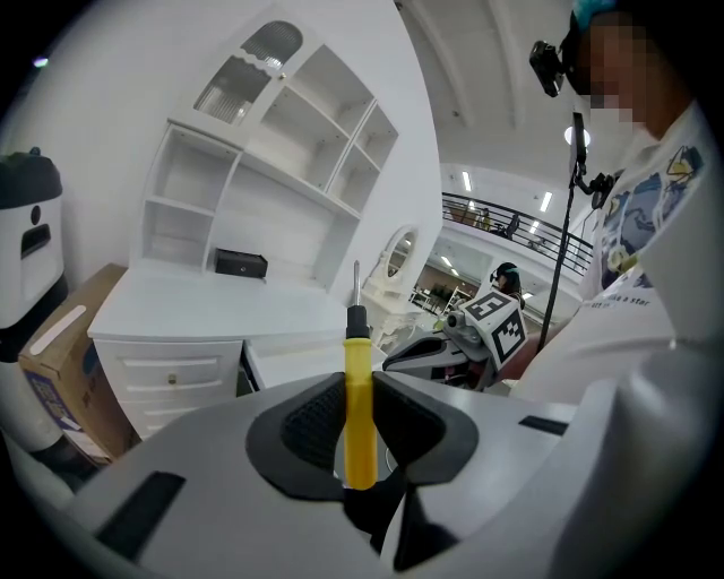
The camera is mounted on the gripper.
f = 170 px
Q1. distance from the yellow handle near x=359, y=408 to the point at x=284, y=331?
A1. Approximately 43.2cm

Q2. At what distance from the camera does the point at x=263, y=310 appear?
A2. Approximately 52.2cm

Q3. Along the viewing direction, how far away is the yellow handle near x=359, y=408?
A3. Approximately 10.0cm

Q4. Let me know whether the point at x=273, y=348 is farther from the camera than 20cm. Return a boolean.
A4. True

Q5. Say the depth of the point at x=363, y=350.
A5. Approximately 11.3cm

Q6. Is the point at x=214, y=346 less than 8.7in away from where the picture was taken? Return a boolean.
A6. False

